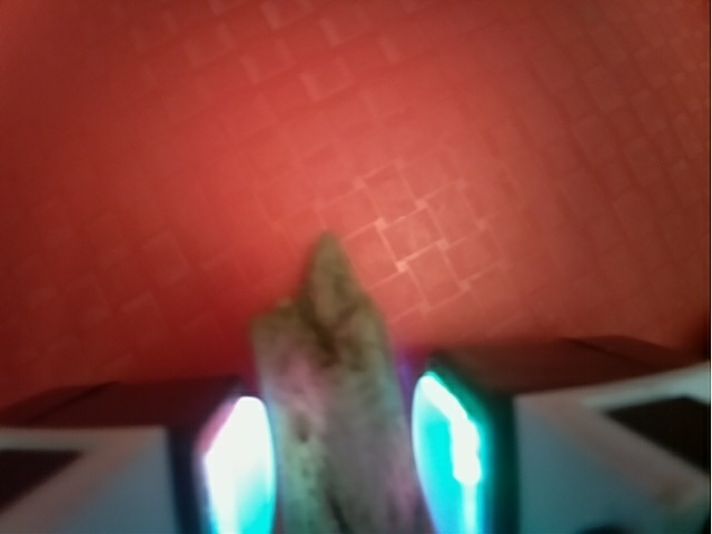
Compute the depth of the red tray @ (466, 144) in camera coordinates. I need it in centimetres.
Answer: 6.1 cm
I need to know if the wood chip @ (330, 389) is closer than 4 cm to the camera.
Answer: No
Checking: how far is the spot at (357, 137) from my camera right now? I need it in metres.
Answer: 0.061 m
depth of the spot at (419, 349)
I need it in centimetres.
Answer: 6.2 cm
